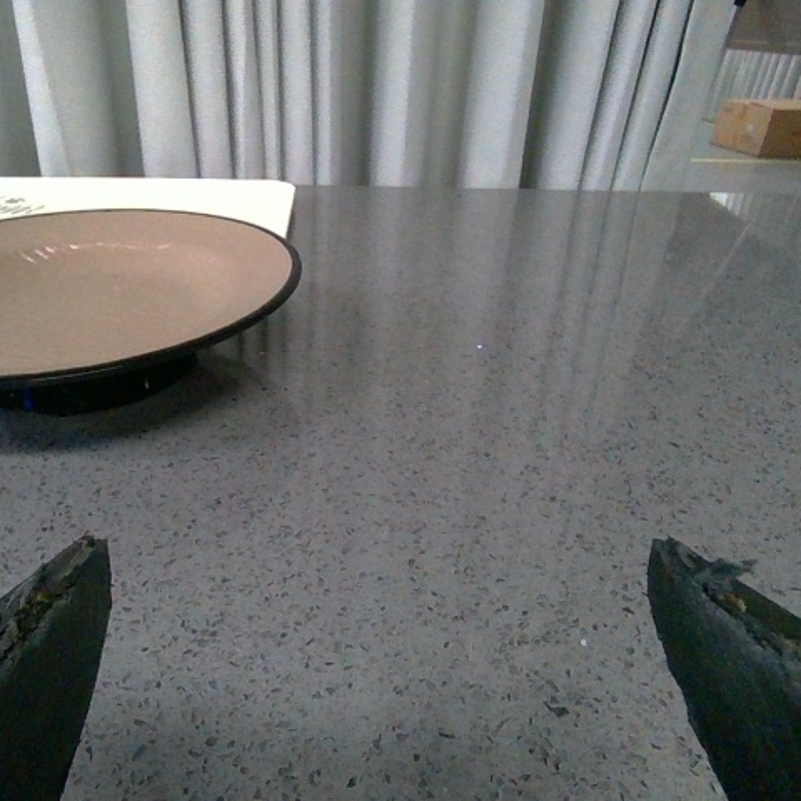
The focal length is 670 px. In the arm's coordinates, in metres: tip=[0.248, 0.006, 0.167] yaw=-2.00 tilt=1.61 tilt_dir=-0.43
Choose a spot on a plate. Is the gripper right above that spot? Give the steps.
Plate: pixel (50, 292)
Where the gripper would land: below the image
Error right in the image ~ -0.161 m
Error up in the image ~ 0.292 m
Image right, in the arm's axes = (cos(yaw), sin(yaw)) = (cos(-2.00), sin(-2.00)) = (-0.416, -0.909)
Image up, in the arm's axes = (-sin(yaw), cos(yaw)) = (0.909, -0.416)
Move = error right * image right + error up * image up = -0.161 * (-0.416, -0.909) + 0.292 * (0.909, -0.416) = (0.332, 0.025) m
New position = tip + move = (0.248, 0.006) + (0.332, 0.025) = (0.580, 0.031) m
Distance to move = sqrt(0.332**2 + 0.025**2) = 0.333 m
Lined up (within 0.02 m)? 0.333 >= 0.02, so no
